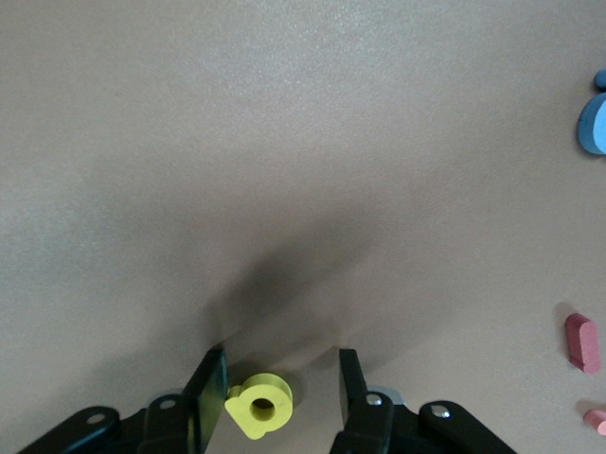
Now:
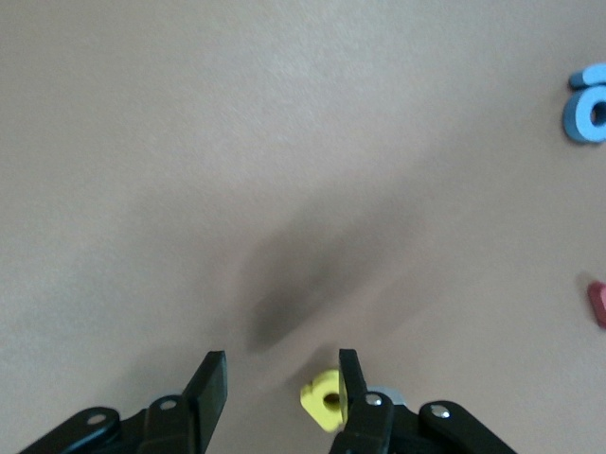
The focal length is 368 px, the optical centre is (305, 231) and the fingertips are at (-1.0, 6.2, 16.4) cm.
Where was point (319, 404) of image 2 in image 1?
[245, 409]
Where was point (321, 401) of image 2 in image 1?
[248, 406]
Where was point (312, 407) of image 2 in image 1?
[238, 412]
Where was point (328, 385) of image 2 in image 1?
[259, 389]
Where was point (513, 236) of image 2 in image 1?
[497, 252]
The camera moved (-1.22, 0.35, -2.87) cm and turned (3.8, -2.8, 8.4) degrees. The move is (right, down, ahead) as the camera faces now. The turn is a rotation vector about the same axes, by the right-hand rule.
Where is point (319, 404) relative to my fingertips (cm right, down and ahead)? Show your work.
Same point in image 1: (245, 409)
Lens distortion: small
Corrected for the turn = (245, 409) rotated by (-3.8, 2.8, -8.4) degrees = (291, 445)
Parallax in y = 445 - 404 = 41 px
Pixels from centre = 445 - 231 = 214 px
Depth = (focal length * move down - pixels from centre * move ahead) / parallax = (368 * 0.35 - 214 * (-2.87)) / 41 = (128.8 - (-614.18)) / 41 = 742.98 / 41 = 18.1 cm
Right of the camera = (x - centre x) * depth / focal length = (319 - 305) * 18.1 / 368 = 0.7 cm
Down from the camera = (y - centre y) * depth / focal length = (404 - 231) * 18.1 / 368 = 8.5 cm
Offset = (right, down, depth) - fingertips = (0.7, 8.5, 18.1) - (-1.0, 6.2, 16.4) = (1.7, 2.3, 1.7) cm
If I closed now, would that point be between the fingertips? no
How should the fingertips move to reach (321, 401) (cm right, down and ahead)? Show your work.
Same point in image 1: (248, 406)
Lens distortion: small
Corrected for the turn = (248, 406) rotated by (-3.8, 2.8, -8.4) degrees = (293, 441)
Parallax in y = 441 - 401 = 40 px
Pixels from centre = 441 - 231 = 210 px
Depth = (focal length * move down - pixels from centre * move ahead) / parallax = (368 * 0.35 - 210 * (-2.87)) / 40 = (128.8 - (-602.7)) / 40 = 731.5 / 40 = 18.3 cm
Right of the camera = (x - centre x) * depth / focal length = (321 - 305) * 18.3 / 368 = 0.8 cm
Down from the camera = (y - centre y) * depth / focal length = (401 - 231) * 18.3 / 368 = 8.5 cm
Offset = (right, down, depth) - fingertips = (0.8, 8.5, 18.3) - (-1.0, 6.2, 16.4) = (1.8, 2.3, 1.9) cm
If I closed now, would that point be between the fingertips? no
